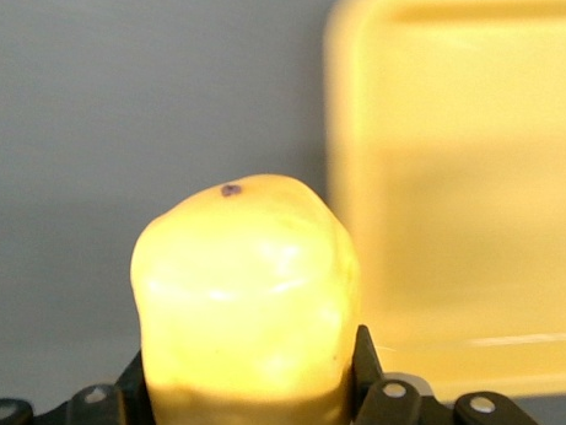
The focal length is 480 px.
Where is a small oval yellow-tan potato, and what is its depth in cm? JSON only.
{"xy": [246, 313], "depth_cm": 11.5}
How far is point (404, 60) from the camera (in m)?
0.277
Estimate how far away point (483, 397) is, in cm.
10.9
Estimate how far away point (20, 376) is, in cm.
31.8
